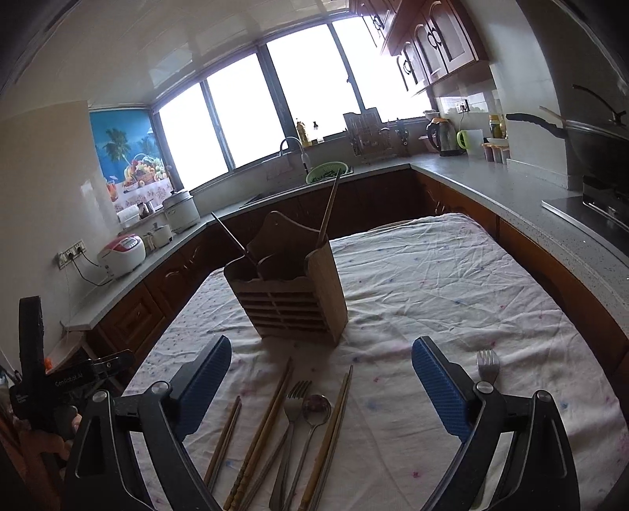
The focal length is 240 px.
Tell me the distance between the camera and the point at (510,229).
Approximately 42 centimetres.
How far is the point at (253,345) from me, looking through this camera?
Approximately 38 centimetres.
what depth is the point at (384,244) at
Approximately 55 centimetres.
Determine the distance from the point at (253,345) to the point at (384,244).
Approximately 36 centimetres.
Find the distance between the point at (185,247) and the camera.
Approximately 136 centimetres.
please estimate depth for the point at (275,414)
Approximately 25 centimetres.
I'd like the distance from the camera to the point at (125,182).
Approximately 149 centimetres.
